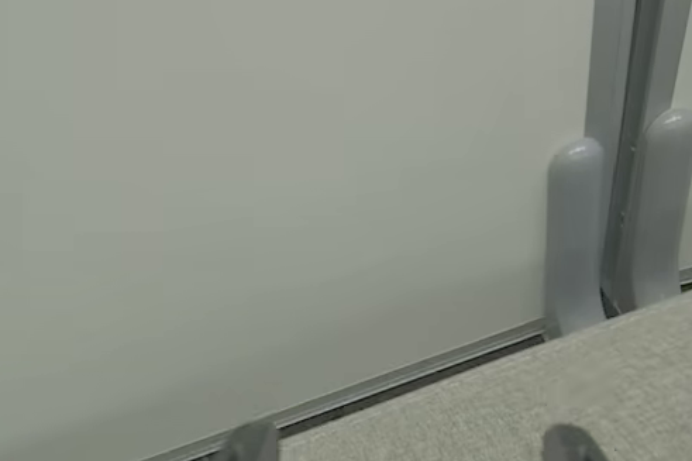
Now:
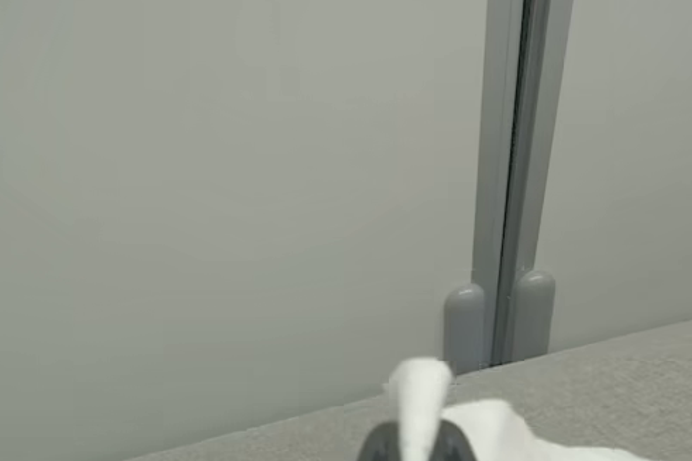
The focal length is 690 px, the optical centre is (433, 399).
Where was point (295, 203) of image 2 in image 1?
[336, 43]
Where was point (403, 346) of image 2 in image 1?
[496, 227]
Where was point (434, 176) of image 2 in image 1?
out of view
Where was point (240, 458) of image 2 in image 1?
out of view
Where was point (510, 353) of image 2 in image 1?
[635, 223]
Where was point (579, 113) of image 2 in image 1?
out of view
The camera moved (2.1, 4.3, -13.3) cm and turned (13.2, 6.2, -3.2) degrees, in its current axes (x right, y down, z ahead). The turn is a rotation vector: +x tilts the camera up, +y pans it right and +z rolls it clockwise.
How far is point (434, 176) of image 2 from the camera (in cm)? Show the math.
Same point in image 1: out of view, so can't triangulate
Estimated depth ≈ 53.3 cm
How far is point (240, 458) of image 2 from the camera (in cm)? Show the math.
Same point in image 1: out of view, so can't triangulate
Estimated depth ≈ 29.5 cm
